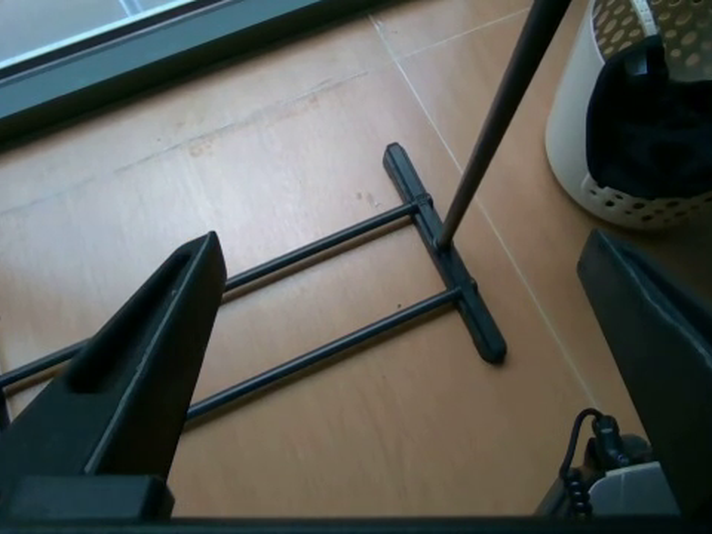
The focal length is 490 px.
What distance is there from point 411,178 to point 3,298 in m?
0.724

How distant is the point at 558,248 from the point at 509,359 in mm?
222

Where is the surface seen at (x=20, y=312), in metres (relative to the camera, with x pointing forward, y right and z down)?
(0.820, -0.559, 0.076)

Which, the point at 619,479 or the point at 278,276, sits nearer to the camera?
the point at 619,479

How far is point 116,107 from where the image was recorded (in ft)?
3.126

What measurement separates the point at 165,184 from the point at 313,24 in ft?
1.479

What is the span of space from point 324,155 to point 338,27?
0.310 metres

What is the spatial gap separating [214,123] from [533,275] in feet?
2.162

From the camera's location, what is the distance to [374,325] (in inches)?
31.41

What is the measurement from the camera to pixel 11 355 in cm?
79.4

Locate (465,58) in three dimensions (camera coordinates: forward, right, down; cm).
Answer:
(98.7, 22.2, -42.6)

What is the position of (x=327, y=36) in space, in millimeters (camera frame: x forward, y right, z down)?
(1014, -60, -480)

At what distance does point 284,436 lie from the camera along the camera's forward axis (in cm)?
75.9

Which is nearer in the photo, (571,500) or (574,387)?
(571,500)

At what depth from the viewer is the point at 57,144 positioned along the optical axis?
36.49 inches

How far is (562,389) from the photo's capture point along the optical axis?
2.528 ft

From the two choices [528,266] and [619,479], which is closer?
[619,479]

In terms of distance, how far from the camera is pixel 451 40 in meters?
1.005

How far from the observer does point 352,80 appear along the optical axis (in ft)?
3.203

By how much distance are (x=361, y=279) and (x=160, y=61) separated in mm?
567

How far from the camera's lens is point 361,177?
35.49 inches
